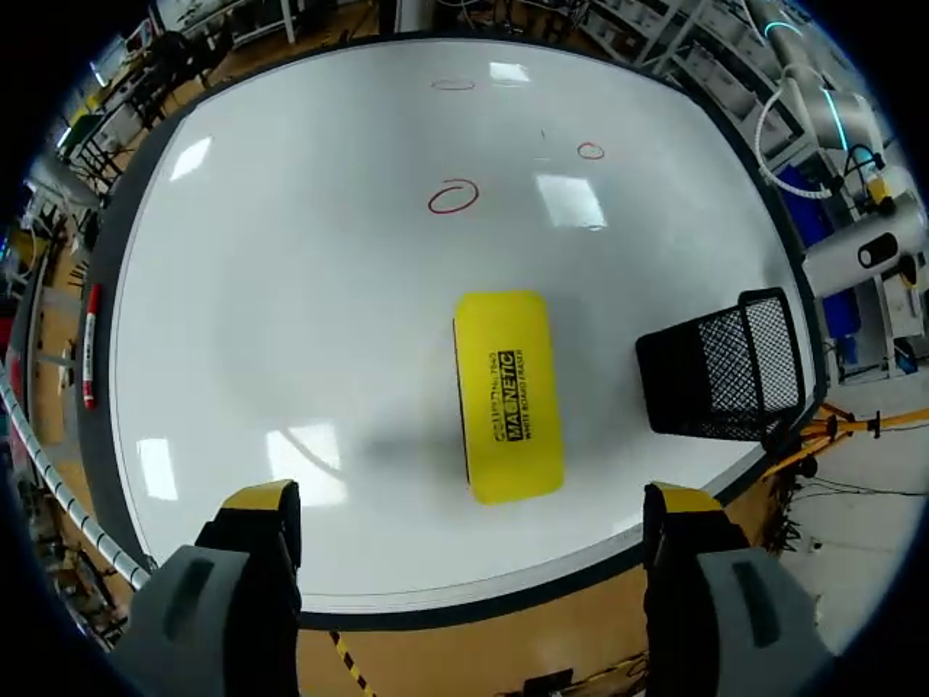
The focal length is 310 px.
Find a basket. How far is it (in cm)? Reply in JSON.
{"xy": [733, 402], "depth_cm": 12.3}
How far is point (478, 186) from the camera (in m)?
0.20
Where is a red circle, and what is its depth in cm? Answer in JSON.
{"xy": [475, 192], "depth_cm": 19.9}
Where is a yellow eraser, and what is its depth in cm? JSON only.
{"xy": [514, 450], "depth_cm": 14.8}
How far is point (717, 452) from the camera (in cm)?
19.6
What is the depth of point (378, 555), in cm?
15.3
